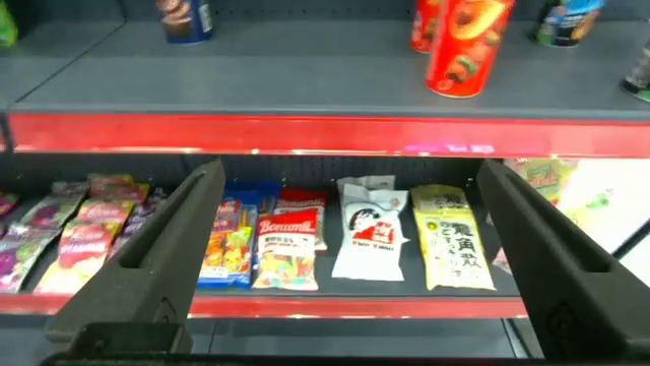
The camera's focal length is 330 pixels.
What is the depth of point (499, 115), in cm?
34.1
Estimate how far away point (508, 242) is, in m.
0.103
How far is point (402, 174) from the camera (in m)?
0.820
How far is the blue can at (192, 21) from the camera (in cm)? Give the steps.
Actual size ≈ 6.6 cm
Endpoints: (161, 21), (211, 21)
Apparent size = 211 − 161 = 50 px
Distance from the camera = focal length × actual size ÷ apparent size = 330 × 6.6 ÷ 50 = 43.6 cm
